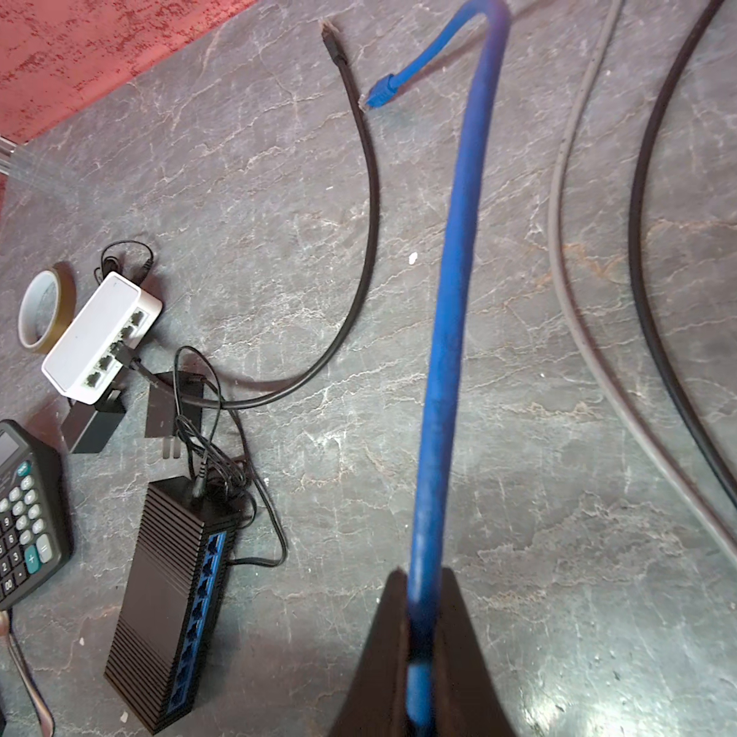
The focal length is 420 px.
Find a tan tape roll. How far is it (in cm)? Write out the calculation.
Location: (50, 293)
Endpoints: (26, 349), (65, 271)
Apparent span = √((65 − 26)² + (349 − 271)²) = 87 px
Real span ≈ 9.6 cm
Depth = focal length × real span / apparent span = 420 × 9.6 / 87 = 46.3 cm
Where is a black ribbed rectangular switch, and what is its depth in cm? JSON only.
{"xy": [185, 528], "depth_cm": 27.8}
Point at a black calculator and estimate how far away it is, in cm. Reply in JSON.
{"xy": [5, 477], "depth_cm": 41.3}
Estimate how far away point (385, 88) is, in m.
0.305
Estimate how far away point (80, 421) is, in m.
0.375
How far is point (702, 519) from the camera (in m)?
0.185
